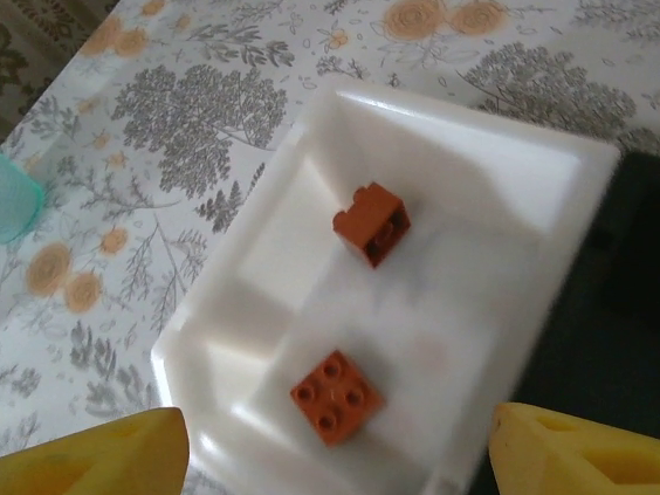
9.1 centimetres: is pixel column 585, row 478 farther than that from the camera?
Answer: No.
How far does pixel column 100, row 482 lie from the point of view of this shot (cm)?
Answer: 6.3 centimetres.
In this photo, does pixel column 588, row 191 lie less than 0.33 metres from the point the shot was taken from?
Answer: Yes.
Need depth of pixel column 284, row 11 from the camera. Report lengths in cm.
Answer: 34.3 centimetres.
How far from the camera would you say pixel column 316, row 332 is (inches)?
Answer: 9.5 inches.
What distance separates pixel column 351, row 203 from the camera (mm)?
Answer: 242 millimetres.
